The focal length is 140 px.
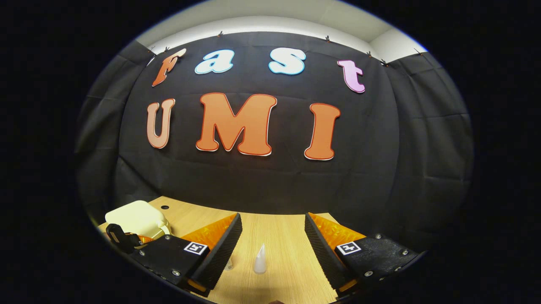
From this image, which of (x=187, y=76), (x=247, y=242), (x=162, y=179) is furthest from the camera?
(x=162, y=179)

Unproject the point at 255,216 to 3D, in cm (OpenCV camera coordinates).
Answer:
(-9.2, 36.4, 66.2)

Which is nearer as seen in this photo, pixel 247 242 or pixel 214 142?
pixel 247 242

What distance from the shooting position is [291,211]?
2.298 feet

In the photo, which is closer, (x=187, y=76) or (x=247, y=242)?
(x=247, y=242)

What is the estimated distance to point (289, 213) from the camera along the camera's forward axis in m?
0.703

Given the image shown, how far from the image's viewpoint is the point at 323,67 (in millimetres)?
554

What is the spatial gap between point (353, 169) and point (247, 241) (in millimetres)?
668

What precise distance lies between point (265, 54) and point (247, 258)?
1.049m

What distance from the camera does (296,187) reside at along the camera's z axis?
2.175ft

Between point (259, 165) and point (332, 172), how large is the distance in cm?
37.7

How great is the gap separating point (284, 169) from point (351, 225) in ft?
2.275

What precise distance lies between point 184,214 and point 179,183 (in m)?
0.204

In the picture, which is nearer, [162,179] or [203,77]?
[203,77]

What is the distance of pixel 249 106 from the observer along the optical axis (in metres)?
0.567

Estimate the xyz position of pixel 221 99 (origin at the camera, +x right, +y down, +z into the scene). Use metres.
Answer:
(-0.239, -0.306, 0.555)

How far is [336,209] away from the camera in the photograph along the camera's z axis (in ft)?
2.304

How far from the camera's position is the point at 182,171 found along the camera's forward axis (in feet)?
2.015

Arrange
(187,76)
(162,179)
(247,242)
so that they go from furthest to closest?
1. (162,179)
2. (187,76)
3. (247,242)

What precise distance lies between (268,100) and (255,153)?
27.9 cm

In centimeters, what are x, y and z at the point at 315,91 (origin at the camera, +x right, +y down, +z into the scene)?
(21.5, -36.9, 57.9)

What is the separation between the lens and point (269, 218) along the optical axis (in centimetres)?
66.0

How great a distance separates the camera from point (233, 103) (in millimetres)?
564
